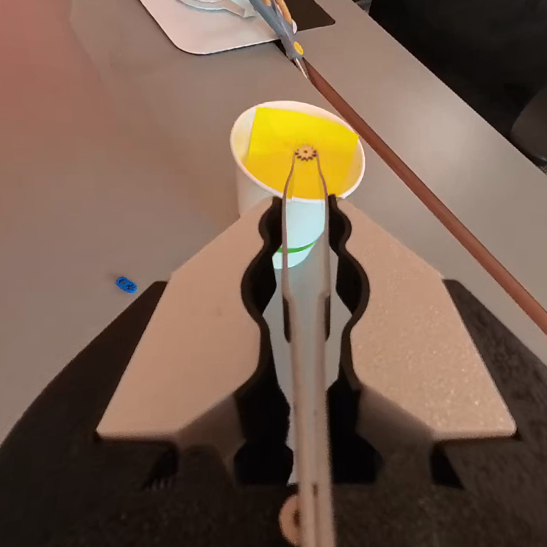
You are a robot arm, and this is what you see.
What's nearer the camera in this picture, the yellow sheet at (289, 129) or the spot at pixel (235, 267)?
The spot at pixel (235, 267)
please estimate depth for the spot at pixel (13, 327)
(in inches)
11.5 inches
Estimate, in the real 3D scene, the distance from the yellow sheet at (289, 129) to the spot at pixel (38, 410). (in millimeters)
244 millimeters
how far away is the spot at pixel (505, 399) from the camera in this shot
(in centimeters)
6.6 centimeters
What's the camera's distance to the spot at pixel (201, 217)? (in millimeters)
352 millimeters
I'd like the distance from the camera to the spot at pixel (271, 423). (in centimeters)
27.9 centimeters
